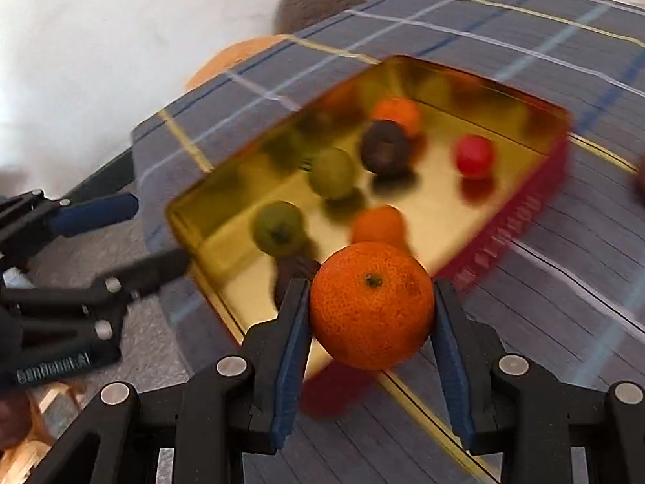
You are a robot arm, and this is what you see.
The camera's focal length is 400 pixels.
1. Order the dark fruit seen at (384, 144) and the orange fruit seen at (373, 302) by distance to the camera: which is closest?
orange fruit
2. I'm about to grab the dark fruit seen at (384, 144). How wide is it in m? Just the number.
0.036
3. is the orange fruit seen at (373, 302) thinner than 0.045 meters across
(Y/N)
Y
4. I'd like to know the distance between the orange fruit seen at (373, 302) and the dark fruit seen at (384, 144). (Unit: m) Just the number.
0.191
